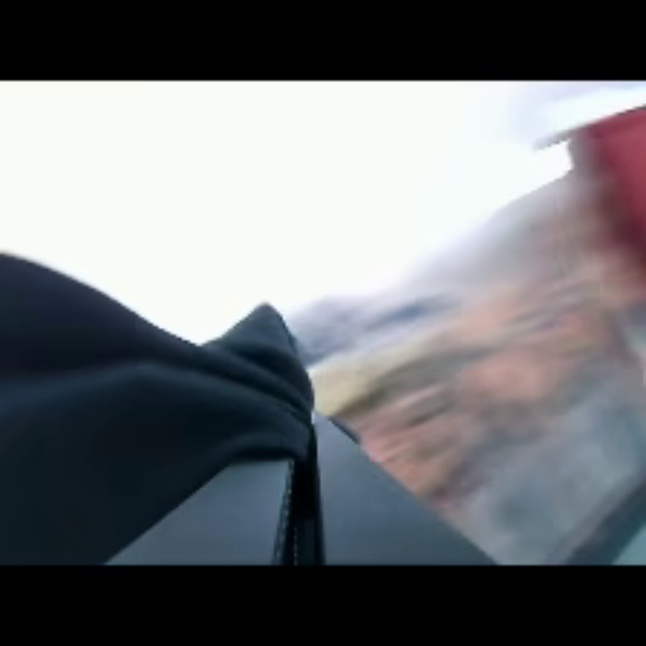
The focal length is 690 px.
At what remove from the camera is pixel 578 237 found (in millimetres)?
735

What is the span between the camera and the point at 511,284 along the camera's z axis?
0.680 m

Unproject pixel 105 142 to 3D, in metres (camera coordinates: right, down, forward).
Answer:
(-0.142, -0.139, 0.503)

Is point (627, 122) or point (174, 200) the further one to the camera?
point (627, 122)

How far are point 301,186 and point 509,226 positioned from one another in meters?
0.236

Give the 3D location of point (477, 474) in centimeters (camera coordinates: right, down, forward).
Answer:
(16.0, 12.8, 62.8)

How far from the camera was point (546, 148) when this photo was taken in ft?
2.417

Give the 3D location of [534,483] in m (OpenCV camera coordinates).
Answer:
(0.224, 0.143, 0.662)

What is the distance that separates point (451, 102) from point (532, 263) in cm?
17.9

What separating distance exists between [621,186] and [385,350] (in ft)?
1.214

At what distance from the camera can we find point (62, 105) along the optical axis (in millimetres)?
495

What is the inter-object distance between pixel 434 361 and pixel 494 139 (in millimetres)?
248

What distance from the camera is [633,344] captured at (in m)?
0.760

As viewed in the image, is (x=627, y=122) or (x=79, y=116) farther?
(x=627, y=122)

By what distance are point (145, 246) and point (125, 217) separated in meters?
0.025

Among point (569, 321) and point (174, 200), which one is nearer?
point (174, 200)

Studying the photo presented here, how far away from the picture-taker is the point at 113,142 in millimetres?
507

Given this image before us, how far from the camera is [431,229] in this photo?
0.639 metres

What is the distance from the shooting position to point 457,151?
0.673 meters

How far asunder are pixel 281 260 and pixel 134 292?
12.4cm

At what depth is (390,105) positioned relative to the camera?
2.089 feet
